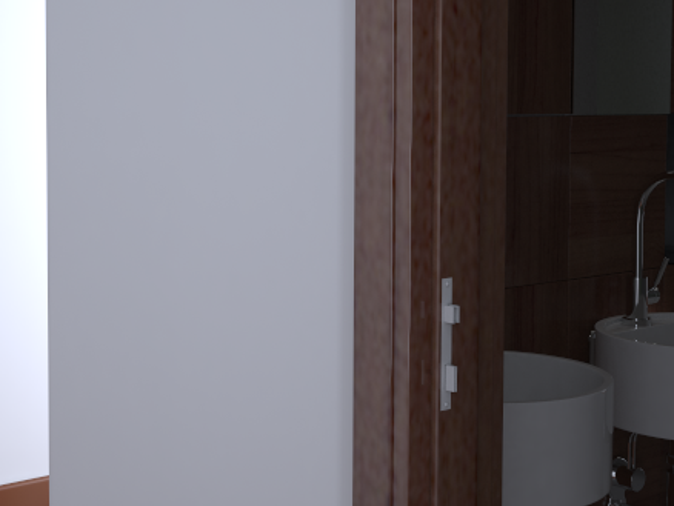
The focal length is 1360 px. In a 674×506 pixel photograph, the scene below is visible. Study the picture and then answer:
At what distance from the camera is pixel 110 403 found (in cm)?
192

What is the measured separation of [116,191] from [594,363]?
44.9 inches

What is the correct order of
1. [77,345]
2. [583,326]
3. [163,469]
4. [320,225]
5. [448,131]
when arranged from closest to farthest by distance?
1. [448,131]
2. [320,225]
3. [163,469]
4. [77,345]
5. [583,326]

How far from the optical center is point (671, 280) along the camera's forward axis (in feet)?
9.44

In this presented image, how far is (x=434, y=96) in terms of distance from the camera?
1.38 meters

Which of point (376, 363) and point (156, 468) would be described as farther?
point (156, 468)

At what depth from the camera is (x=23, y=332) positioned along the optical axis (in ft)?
13.8

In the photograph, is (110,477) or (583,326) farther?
(583,326)

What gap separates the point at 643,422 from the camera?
2.48 meters

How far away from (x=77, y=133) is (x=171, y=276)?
29 cm

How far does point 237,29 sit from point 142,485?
2.11 feet

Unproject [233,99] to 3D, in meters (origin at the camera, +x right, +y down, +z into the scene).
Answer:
(-0.13, -0.19, 1.66)

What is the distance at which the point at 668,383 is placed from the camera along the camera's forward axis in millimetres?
2443

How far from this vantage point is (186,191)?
175cm

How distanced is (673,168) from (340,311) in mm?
1702

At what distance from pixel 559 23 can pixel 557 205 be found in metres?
0.34

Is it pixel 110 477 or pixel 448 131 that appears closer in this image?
pixel 448 131

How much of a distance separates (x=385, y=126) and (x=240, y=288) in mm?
374

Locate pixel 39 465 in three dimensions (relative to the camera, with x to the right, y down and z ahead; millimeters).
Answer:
(-926, 658, 4274)

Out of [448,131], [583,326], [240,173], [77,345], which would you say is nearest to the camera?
[448,131]

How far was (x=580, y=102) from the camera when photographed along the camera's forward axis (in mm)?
2621

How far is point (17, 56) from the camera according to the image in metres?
4.08

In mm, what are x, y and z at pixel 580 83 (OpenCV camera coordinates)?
(469, -326, 2616)
